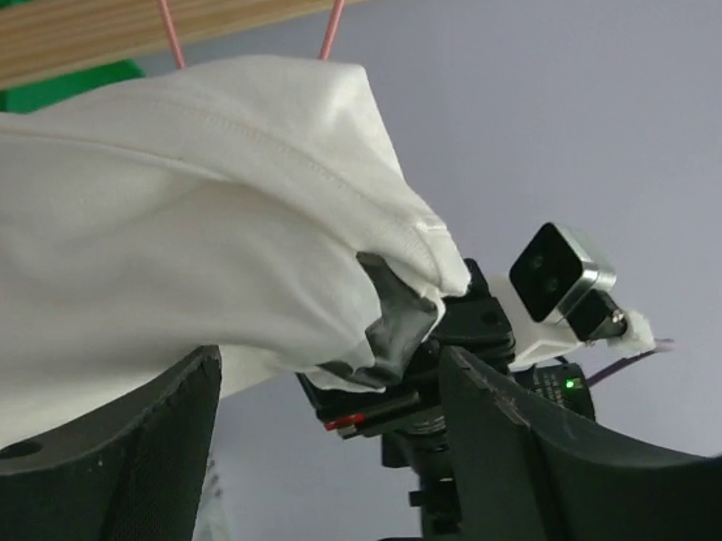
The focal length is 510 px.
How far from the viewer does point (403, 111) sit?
2.581 ft

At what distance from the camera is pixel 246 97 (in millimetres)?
165

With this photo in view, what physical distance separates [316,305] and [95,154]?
0.247ft

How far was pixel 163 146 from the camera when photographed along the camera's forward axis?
0.483 ft

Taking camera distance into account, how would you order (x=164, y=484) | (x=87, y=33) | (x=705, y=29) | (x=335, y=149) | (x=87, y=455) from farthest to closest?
(x=705, y=29), (x=87, y=33), (x=335, y=149), (x=164, y=484), (x=87, y=455)

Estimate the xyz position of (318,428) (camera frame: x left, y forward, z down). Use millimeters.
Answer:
(75, 899, 279)

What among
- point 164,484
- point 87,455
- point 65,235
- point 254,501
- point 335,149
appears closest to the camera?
point 87,455

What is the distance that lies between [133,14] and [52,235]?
9.75 inches

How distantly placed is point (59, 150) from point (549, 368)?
0.264m

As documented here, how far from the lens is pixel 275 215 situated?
0.156 m

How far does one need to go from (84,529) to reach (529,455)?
64 millimetres

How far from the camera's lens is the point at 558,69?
748mm

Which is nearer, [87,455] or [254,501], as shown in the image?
[87,455]

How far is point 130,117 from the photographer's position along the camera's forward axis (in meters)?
0.150

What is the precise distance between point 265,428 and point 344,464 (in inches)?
6.19

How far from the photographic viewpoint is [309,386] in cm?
23.5

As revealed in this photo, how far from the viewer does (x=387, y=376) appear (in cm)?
17.7

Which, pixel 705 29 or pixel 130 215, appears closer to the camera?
pixel 130 215

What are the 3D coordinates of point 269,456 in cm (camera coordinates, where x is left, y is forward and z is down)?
(16.9, 92.5, 34.2)

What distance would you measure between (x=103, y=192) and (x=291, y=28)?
2.390 ft

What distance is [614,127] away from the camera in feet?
2.465

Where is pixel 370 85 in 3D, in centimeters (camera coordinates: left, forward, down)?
(-1.5, 78.6, -28.3)

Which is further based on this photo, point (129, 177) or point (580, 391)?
point (580, 391)
